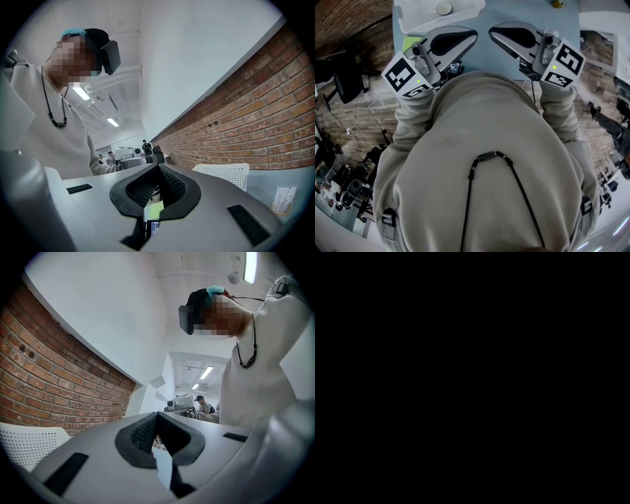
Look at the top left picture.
point <161, 159> distance from lens = 5 ft.
dist point <133, 100> to point <214, 165> = 10 ft.
point <133, 100> depth (from camera) = 9 ft.
